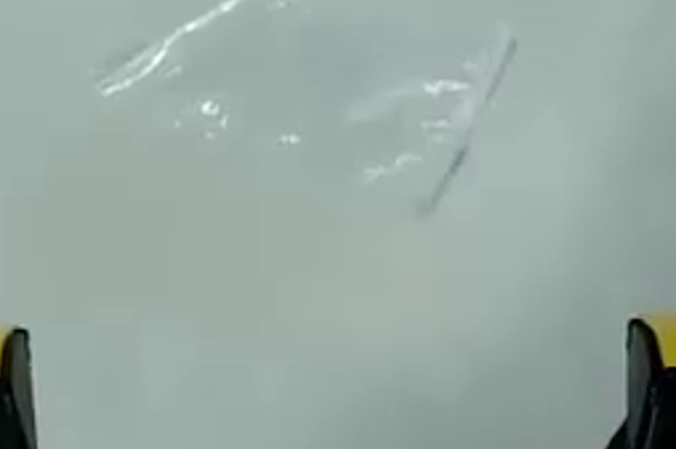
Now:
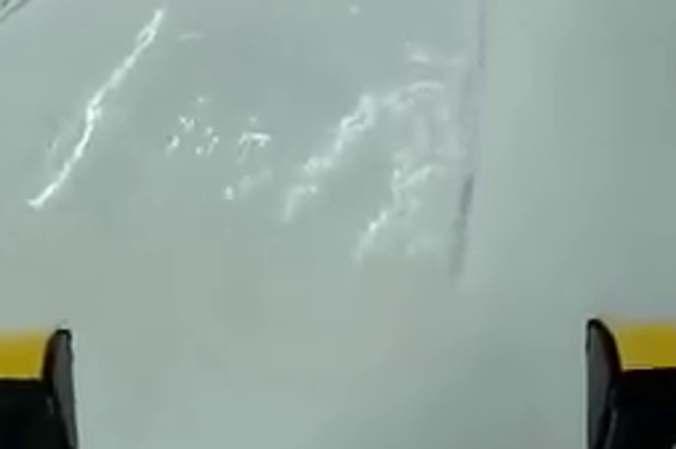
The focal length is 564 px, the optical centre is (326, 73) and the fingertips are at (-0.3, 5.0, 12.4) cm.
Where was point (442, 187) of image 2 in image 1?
[427, 177]
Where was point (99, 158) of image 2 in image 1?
[140, 103]
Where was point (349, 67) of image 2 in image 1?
[381, 68]
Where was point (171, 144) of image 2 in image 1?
[204, 106]
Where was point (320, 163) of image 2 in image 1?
[329, 141]
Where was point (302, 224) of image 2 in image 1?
[297, 191]
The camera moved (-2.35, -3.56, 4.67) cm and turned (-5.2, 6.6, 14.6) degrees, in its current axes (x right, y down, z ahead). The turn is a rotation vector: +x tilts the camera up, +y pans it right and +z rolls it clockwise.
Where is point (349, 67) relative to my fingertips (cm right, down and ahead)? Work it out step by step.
Match in image 1: (381, 68)
Lens distortion: small
Corrected for the turn = (381, 68) rotated by (5.2, -6.6, -14.6) degrees = (307, 12)
Parallax in y = 12 - 67 = -55 px
Pixels from centre = 12 - 73 = -61 px
Depth = (focal length · move down - pixels from centre · move ahead) / parallax = (564 · (-3.56) - (-61) · 4.67) / (-55) = (-2007.84 - (-284.87)) / (-55) = -1722.97 / (-55) = 31.3 cm
Right of the camera = (x - centre x) · depth / focal length = (349 - 326) · 31.3 / 564 = 1.3 cm
Down from the camera = (y - centre y) · depth / focal length = (67 - 73) · 31.3 / 564 = -0.3 cm
From the fingertips = (right, down, depth) - fingertips = (1.3, -0.3, 31.3) - (-0.3, 5.0, 12.4) = (1.6, -5.3, 18.9) cm
Between the fingers? no
